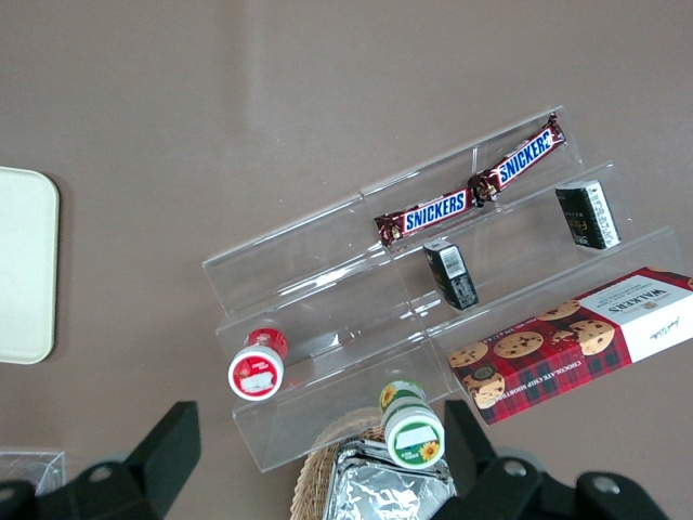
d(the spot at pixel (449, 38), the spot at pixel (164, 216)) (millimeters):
435
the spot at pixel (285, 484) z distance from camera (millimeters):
623
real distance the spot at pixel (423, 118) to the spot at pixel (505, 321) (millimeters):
282
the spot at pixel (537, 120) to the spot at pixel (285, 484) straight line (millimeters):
616
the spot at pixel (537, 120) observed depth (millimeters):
574
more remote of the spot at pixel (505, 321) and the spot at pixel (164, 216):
spot at pixel (164, 216)
